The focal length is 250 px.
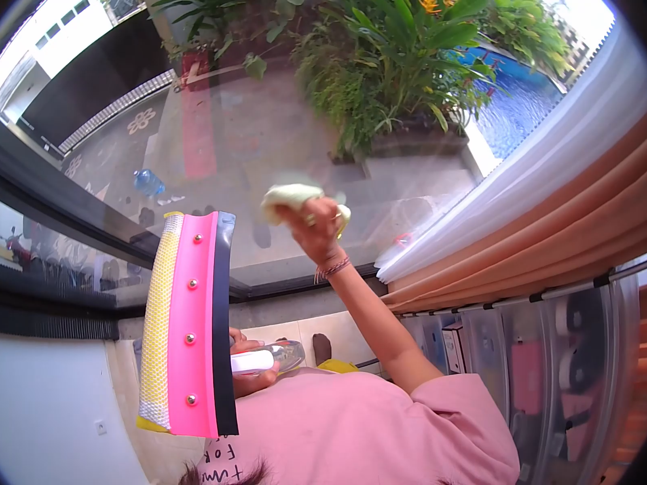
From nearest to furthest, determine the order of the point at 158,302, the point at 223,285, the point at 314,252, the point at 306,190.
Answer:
the point at 158,302 → the point at 223,285 → the point at 306,190 → the point at 314,252

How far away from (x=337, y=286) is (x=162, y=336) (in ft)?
0.954

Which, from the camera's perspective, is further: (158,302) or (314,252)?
(314,252)

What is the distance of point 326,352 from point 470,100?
230.7 cm

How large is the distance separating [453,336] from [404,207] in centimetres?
115.6

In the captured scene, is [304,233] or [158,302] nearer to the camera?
[158,302]

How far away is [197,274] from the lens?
0.769 ft

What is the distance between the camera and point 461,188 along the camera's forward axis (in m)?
2.089

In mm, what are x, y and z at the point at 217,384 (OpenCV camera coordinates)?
(-89, 120, 172)

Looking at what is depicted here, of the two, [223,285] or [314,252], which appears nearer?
[223,285]

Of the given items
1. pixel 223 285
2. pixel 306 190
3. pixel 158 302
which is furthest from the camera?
pixel 306 190

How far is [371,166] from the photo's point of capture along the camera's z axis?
6.920ft

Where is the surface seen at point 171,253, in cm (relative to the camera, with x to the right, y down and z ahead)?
(-16.0, 1.1, 22.9)

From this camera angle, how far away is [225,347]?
0.195 meters

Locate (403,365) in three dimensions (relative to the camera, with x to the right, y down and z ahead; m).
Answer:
(0.127, 0.192, 0.343)

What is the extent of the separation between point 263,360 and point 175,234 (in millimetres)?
176

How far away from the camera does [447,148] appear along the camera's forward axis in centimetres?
197.6

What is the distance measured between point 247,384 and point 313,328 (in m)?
1.065

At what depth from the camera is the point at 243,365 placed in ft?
0.791

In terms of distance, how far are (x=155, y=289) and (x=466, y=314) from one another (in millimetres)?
773

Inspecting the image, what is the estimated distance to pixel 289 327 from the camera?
4.263ft

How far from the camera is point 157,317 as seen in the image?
0.183 metres

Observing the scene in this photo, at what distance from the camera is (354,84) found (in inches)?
74.39
